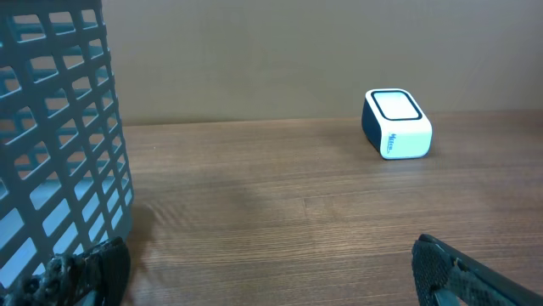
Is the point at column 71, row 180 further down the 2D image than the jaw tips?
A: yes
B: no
B
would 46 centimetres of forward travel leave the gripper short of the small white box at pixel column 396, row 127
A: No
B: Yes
A
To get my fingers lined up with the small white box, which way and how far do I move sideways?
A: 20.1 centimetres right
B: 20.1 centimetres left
A
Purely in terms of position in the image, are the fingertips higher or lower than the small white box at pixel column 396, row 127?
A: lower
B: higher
A
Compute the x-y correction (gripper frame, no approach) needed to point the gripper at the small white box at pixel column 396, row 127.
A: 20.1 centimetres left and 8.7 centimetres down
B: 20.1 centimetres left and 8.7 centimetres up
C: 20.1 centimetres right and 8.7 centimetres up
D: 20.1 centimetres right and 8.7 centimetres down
D
